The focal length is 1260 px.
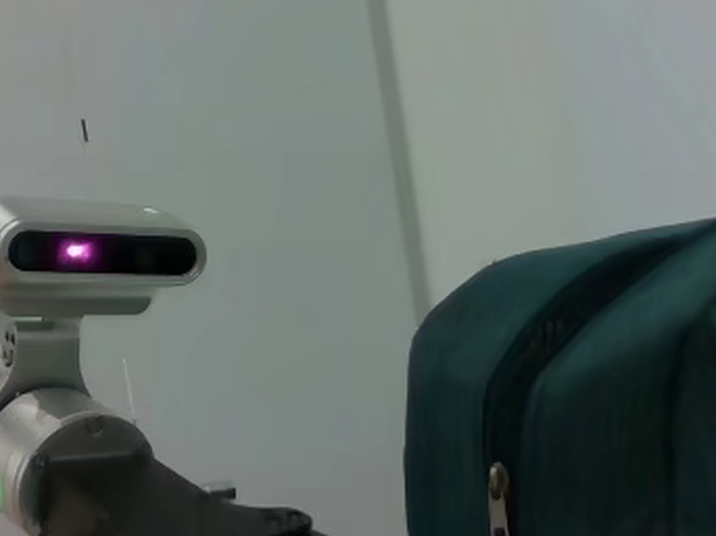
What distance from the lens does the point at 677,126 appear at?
3.094 feet

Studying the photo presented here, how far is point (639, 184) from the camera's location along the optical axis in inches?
39.48

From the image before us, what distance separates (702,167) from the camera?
0.924m

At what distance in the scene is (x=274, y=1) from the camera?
1.515 m

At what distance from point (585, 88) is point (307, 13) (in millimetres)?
547

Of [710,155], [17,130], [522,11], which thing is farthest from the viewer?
[17,130]

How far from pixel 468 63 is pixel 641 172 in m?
0.334

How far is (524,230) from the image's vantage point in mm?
1221

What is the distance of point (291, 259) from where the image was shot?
60.49 inches

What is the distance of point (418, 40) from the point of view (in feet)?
4.636

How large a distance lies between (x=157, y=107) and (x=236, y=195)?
14.0 cm

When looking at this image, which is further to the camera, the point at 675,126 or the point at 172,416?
the point at 172,416

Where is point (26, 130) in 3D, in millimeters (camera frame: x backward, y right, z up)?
(-1502, -392, 163)

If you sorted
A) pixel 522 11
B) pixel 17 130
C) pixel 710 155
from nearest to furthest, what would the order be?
1. pixel 710 155
2. pixel 522 11
3. pixel 17 130

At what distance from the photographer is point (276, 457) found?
1556mm

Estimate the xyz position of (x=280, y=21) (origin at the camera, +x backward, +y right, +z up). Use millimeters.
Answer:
(-1517, -92, 295)

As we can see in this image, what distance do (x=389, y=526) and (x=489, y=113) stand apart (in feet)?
1.902

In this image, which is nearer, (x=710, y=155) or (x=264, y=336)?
(x=710, y=155)

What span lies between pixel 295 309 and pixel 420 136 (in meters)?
0.266

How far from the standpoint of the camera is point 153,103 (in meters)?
1.511

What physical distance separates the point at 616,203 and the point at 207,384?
668 mm

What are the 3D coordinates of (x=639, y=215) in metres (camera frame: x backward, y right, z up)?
(-1.011, 0.225, 0.042)
